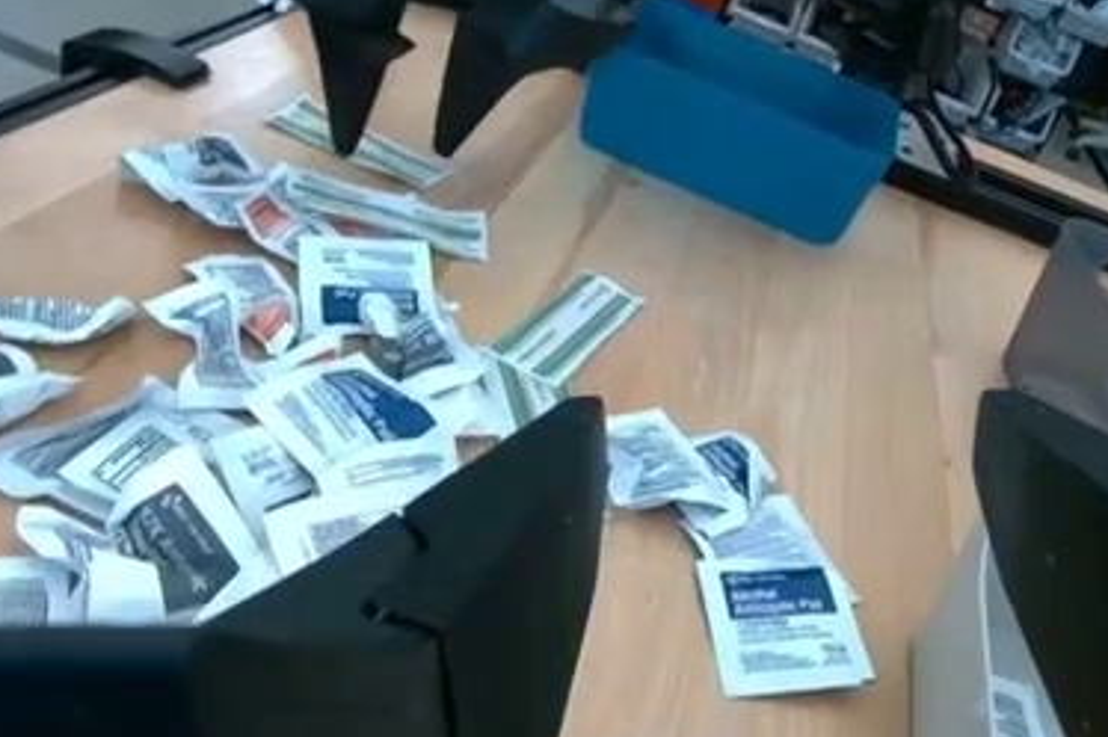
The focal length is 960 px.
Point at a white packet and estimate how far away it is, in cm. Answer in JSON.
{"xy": [786, 634], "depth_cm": 31.1}
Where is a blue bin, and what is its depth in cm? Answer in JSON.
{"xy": [721, 113], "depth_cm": 54.3}
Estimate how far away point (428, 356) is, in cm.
35.7
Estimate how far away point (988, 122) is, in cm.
225.4
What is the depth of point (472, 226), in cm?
45.4
